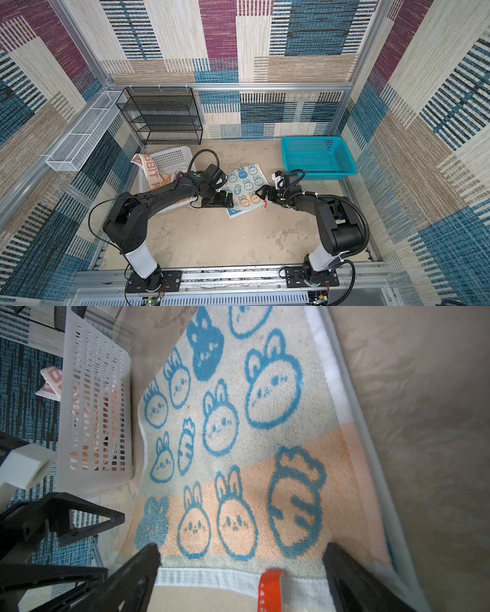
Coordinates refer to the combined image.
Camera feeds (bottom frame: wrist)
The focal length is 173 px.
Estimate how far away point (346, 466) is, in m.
0.092
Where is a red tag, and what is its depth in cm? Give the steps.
Position in the image: (270, 586)
Opposite edges: (258, 591), (281, 591)
Size in pixels = 281 − 258 = 23 px
Real size ≈ 1.4 cm
Distance from the camera = focal length × real size ÷ size in pixels = 173 × 1.4 ÷ 23 = 10.5 cm
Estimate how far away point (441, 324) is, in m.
0.073
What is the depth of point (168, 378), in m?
0.234
